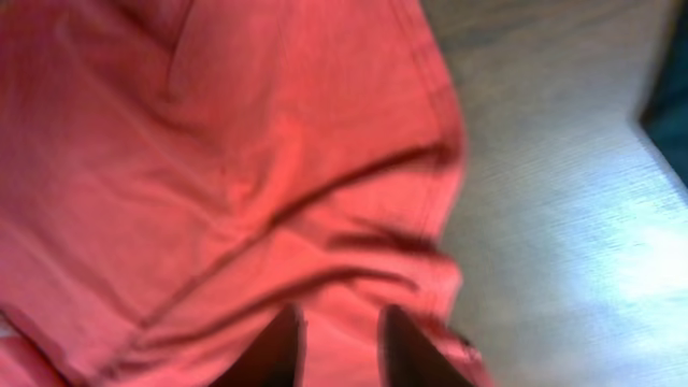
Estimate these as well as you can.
(1) How far back from the lens is the point at (178, 30)?
Solution: 9.4 inches
(2) I need the actual distance from the point at (633, 59) to the point at (178, 30), not the on-screen one.
Solution: 10.9 inches
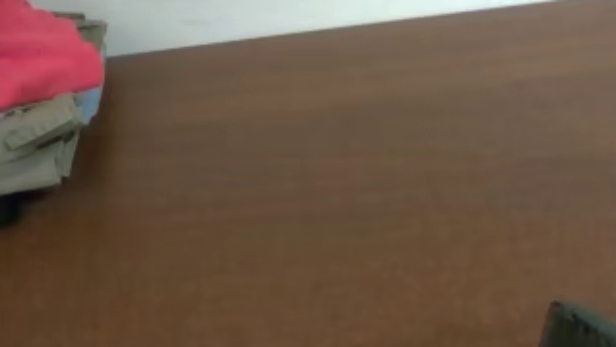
(3) How far back from the lens is the point at (61, 109)?
Solution: 15.9 inches
(4) I need the actual distance from the point at (411, 251) to the point at (188, 64), not the on-screen one.
Solution: 12.3 inches
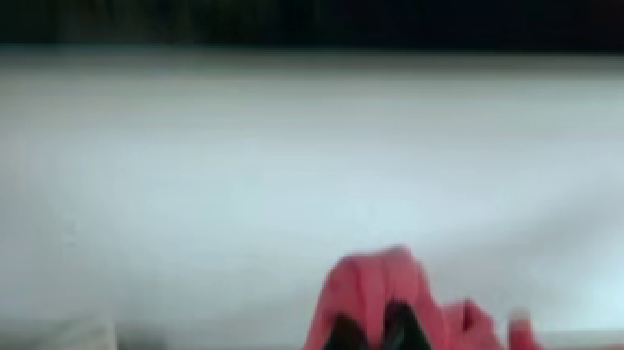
(5) How far back from the lens is the point at (167, 150)?
Solution: 22.0 inches
(6) I need the actual distance from the point at (534, 284) to the point at (356, 187), not the on-screen one.
Solution: 10.5 inches
